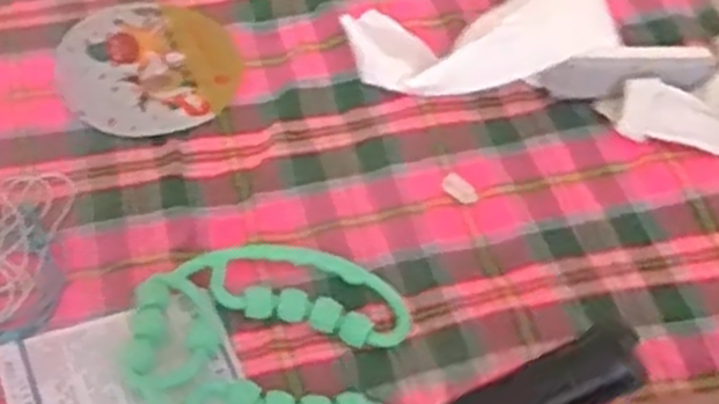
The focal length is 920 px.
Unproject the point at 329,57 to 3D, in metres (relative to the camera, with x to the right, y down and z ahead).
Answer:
(-0.039, -0.169, 1.112)

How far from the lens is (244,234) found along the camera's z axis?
0.94 meters

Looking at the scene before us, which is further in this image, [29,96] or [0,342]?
[29,96]

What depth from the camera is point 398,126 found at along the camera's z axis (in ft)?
3.51

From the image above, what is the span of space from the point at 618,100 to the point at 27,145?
0.65 meters

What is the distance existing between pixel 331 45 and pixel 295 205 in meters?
0.24

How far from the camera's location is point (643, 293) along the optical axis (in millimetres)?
942

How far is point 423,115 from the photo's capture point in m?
1.08

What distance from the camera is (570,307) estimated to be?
93.7 centimetres

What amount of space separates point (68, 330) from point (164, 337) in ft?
0.31

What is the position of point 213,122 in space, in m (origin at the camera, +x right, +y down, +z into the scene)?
(-0.165, -0.089, 1.028)

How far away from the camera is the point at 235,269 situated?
910mm

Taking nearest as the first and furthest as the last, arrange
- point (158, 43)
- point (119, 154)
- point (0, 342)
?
point (0, 342) → point (119, 154) → point (158, 43)

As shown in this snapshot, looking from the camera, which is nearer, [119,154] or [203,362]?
[203,362]

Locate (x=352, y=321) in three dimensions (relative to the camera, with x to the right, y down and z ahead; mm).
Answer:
(-8, 115, 885)

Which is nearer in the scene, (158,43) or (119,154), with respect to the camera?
(119,154)

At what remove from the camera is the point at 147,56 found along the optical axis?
1.07m

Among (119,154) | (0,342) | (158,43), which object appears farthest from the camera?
(158,43)

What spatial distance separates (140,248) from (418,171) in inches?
12.44

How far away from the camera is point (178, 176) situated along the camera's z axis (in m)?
0.99

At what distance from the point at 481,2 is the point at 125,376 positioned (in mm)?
645

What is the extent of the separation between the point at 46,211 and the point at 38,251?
1.97 inches

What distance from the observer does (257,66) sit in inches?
42.72
